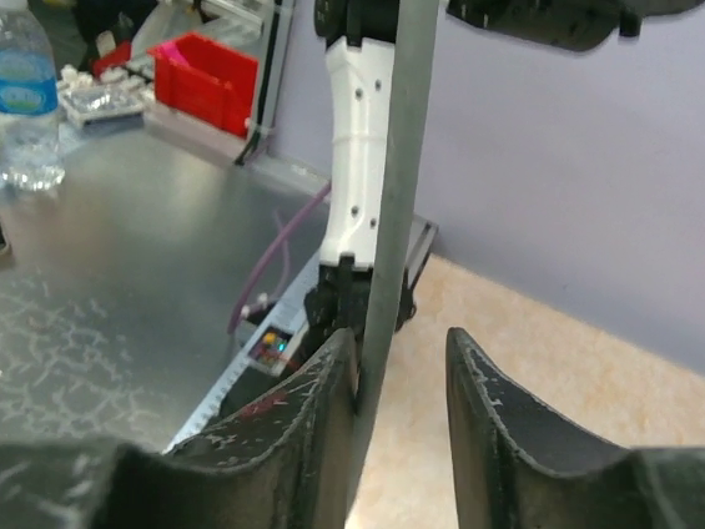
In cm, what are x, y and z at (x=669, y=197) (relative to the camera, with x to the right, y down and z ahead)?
(40.9, -8.7, 65.1)

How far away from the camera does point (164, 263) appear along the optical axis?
0.634 m

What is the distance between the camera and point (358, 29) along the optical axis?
1.495ft

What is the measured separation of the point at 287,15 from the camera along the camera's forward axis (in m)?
0.707

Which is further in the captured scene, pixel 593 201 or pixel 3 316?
pixel 593 201

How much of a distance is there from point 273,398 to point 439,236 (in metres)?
0.743

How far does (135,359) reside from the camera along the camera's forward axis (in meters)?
0.535

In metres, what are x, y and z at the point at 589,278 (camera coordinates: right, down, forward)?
(0.350, 0.021, 0.761)

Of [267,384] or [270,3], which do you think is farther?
[270,3]

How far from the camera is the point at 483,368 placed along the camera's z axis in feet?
0.363

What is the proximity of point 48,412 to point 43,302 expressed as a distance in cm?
12.5

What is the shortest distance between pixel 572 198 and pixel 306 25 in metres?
0.421

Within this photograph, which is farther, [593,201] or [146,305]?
[593,201]

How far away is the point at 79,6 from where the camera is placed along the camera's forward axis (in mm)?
1540

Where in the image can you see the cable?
(393, 203)

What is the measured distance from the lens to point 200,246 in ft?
2.191

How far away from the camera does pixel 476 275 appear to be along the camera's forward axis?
2.479ft

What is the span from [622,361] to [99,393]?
619 millimetres
